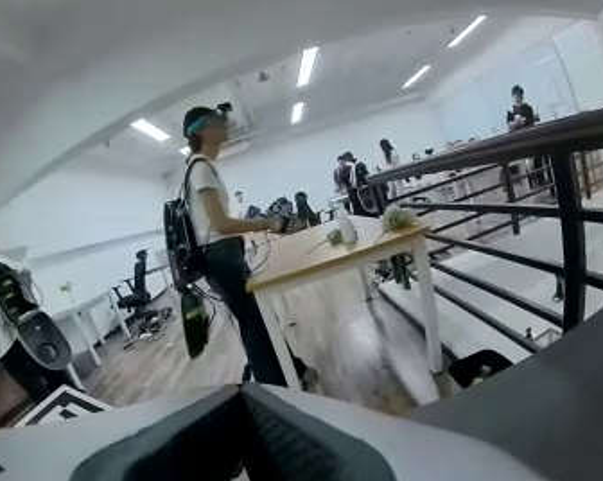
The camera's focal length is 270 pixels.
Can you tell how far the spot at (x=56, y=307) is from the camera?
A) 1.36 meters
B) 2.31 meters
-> B
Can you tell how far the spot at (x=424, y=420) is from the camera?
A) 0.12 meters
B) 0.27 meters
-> B
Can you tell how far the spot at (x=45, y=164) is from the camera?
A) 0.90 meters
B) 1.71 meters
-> B
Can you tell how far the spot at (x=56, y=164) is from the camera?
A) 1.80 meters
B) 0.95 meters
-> A
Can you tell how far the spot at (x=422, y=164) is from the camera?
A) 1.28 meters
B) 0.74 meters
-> A
